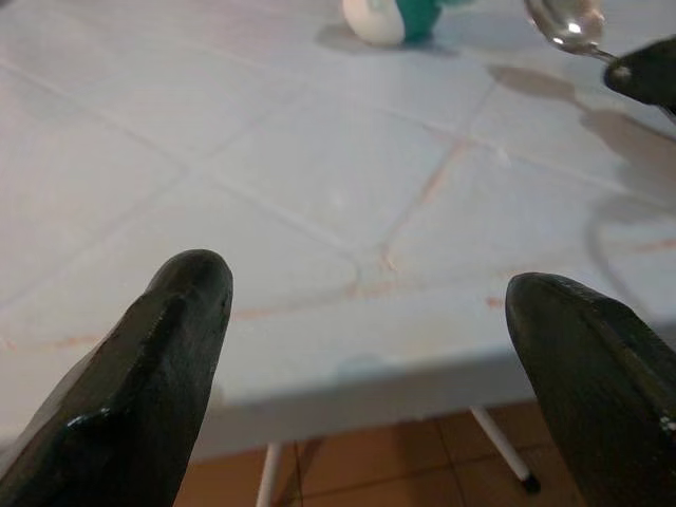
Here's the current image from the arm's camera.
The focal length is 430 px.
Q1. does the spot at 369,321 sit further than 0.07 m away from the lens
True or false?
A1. true

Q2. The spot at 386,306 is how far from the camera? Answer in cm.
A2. The depth is 14.2 cm.

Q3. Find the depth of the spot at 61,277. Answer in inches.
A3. About 6.0 in.

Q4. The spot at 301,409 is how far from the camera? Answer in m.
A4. I'd estimate 0.131 m.

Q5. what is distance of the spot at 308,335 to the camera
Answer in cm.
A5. 13.5 cm, roughly.

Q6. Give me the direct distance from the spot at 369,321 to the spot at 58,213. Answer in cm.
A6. ~14.2 cm

